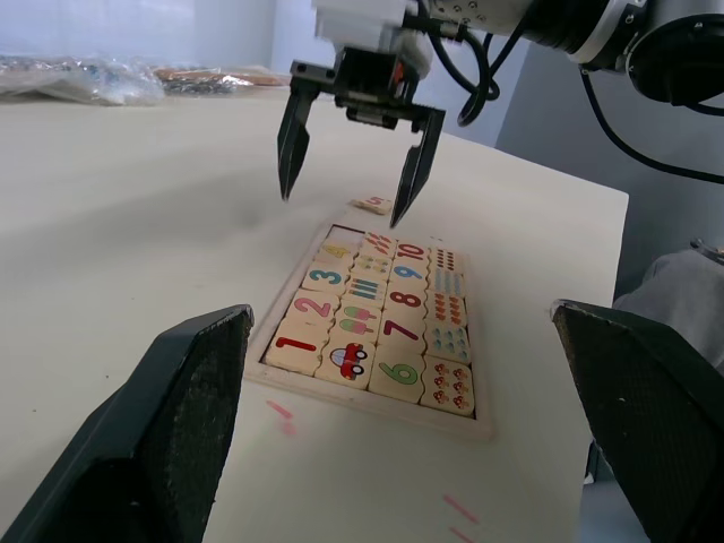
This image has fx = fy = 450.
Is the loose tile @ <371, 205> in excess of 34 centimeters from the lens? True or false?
true

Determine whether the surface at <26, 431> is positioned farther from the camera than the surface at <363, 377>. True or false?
false

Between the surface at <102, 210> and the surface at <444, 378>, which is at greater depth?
surface at <102, 210>

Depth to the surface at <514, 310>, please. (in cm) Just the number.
32.6

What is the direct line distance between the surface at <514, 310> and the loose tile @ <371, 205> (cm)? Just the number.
17.6

